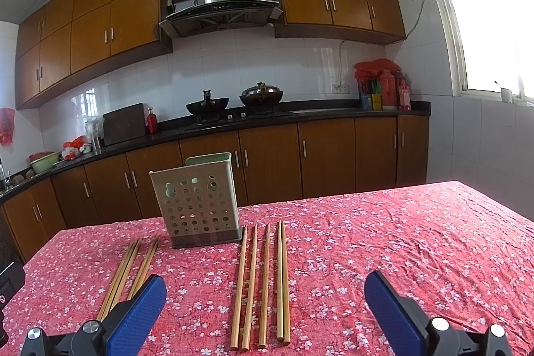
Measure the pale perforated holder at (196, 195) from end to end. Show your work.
Physical size ≈ 15.6 cm
Edge pixels: (189, 158), (201, 245)
Size in the image = sqrt((201 - 189)^2 + (245 - 158)^2) = 88 px
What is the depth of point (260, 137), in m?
1.456
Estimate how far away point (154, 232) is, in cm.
46.6
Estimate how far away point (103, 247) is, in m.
0.420
